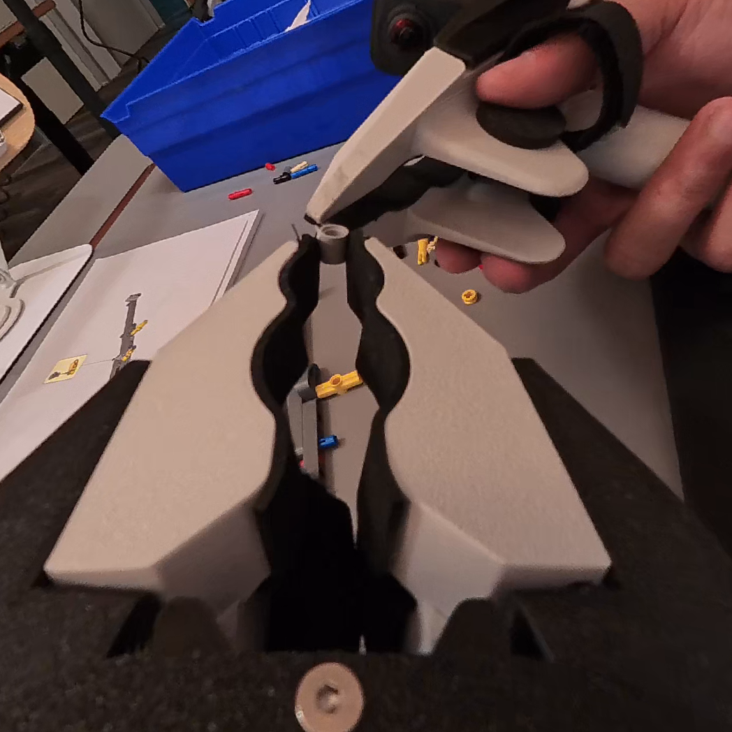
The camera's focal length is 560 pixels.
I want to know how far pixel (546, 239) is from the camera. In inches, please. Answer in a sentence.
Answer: Pixel (546, 239) lies at roughly 6.9 inches from the camera.
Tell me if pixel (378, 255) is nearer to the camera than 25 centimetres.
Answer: Yes
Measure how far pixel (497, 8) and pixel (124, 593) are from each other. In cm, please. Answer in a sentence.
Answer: The actual distance between pixel (497, 8) and pixel (124, 593) is close to 17.5 centimetres.
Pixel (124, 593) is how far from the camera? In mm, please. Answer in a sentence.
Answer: The camera is separated from pixel (124, 593) by 64 millimetres.
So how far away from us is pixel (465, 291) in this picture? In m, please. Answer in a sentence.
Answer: Seen from the camera, pixel (465, 291) lies at a depth of 0.292 metres.
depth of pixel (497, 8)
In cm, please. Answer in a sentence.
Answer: Measured from the camera, pixel (497, 8) is 15.9 centimetres away.
